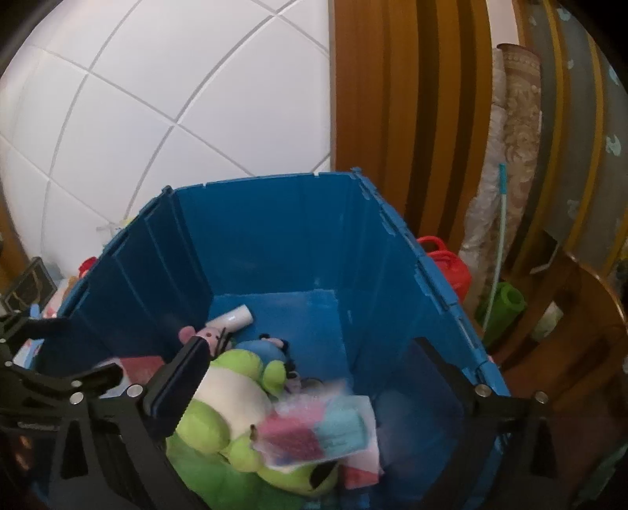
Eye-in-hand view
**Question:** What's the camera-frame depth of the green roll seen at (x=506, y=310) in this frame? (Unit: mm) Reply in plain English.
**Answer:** Depth: 788 millimetres.

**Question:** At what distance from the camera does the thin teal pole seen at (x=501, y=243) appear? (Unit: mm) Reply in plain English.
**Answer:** The depth is 697 millimetres.

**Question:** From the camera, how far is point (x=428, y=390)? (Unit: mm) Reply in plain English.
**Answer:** About 81 millimetres.

